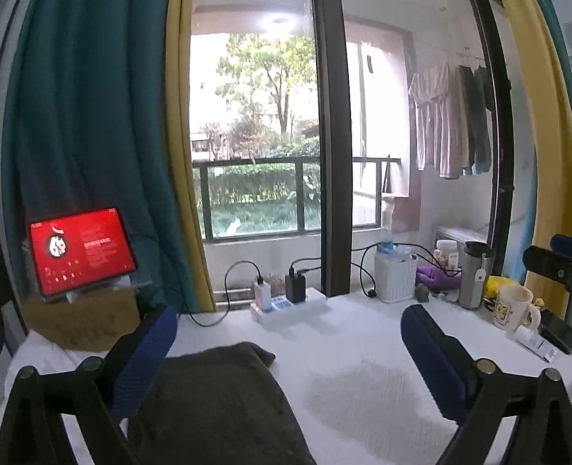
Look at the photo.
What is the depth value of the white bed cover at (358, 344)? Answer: approximately 50.9 cm
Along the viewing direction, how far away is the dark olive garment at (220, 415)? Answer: approximately 31.4 cm
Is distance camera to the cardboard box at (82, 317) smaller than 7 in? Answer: nope
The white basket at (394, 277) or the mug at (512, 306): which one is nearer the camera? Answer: the mug
